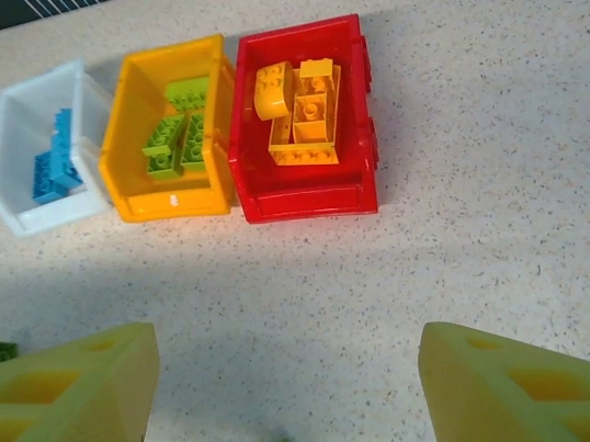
Q: Suppose you drive the end effector forward by 50 centimetres. Would you still come up short of the red bin at pixel (307, 200)?
A: no
Q: How far is it from the fingertips to the yellow-orange bin at pixel (170, 204)? Answer in cm. Say it as you would aloud.
A: thirty-five centimetres
Q: need to line the fingers up with the red bin at pixel (307, 200), which way, left or right?
A: right
